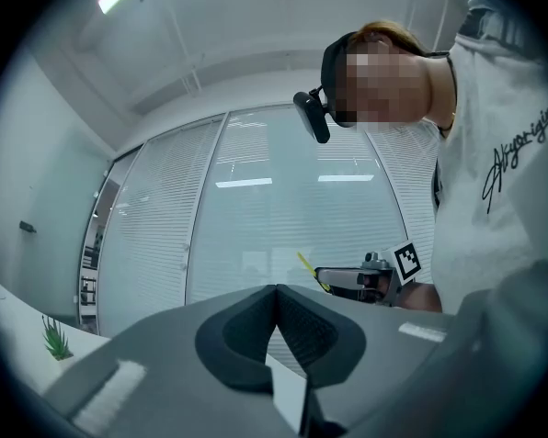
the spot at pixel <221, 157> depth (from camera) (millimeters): 849
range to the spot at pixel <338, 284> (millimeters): 238
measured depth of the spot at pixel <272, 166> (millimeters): 762
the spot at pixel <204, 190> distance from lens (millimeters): 764
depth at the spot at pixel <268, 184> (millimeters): 722
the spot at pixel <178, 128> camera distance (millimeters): 1114
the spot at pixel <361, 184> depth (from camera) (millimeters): 652
